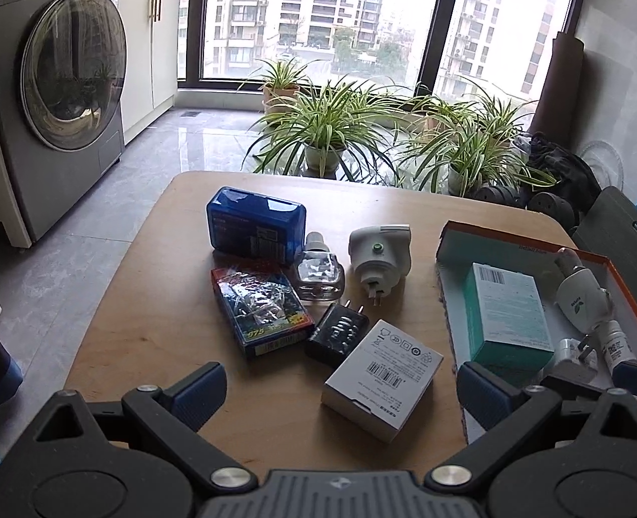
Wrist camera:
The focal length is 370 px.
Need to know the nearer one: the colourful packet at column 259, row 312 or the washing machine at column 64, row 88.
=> the colourful packet
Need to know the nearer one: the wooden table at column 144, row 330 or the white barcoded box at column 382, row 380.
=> the white barcoded box
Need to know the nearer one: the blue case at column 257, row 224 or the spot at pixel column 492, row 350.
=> the spot at pixel column 492, row 350
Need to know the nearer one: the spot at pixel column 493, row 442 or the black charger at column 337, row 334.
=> the spot at pixel column 493, row 442
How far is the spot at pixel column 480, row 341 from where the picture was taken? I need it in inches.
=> approx. 10.6 in
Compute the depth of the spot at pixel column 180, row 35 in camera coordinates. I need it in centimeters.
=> approx. 156.2 cm
